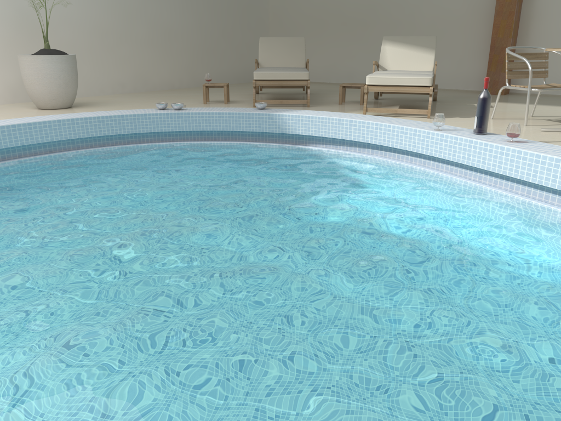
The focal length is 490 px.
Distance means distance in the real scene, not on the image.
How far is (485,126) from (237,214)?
2.13m

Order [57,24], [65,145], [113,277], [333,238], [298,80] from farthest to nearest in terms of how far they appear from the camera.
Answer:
[57,24]
[298,80]
[65,145]
[333,238]
[113,277]

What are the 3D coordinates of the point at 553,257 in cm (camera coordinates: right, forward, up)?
(137, 245, -24)

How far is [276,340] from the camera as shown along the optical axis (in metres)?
1.77

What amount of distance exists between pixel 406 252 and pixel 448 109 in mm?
3951

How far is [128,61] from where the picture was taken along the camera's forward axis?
789 centimetres

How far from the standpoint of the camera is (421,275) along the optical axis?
2.26m

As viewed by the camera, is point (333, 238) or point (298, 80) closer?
point (333, 238)

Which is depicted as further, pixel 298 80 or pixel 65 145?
pixel 298 80

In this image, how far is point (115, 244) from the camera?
2.62m

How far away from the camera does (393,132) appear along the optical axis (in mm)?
4361

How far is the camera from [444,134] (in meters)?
3.91

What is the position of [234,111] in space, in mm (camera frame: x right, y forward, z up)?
(-500, 5247, 1074)

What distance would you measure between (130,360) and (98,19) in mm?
6992

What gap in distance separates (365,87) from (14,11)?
4761mm

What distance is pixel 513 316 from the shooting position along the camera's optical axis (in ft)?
6.30

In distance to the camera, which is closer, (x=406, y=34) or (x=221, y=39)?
(x=406, y=34)

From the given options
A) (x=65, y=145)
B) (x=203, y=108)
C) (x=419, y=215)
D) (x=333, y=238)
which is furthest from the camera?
(x=203, y=108)

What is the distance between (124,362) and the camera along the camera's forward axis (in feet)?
5.42

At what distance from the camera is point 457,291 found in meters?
2.12

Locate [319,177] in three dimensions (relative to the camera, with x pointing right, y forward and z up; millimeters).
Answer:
(313, 3931, 268)

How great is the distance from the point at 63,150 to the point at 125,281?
321 cm

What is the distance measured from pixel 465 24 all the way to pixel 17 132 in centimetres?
684
